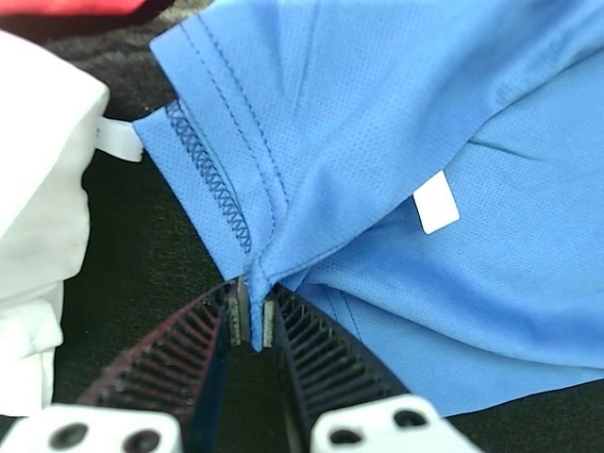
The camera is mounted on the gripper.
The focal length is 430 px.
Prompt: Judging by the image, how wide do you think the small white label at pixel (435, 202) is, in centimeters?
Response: Just about 1.3cm.

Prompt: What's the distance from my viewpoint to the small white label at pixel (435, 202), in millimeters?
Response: It's about 153mm away.

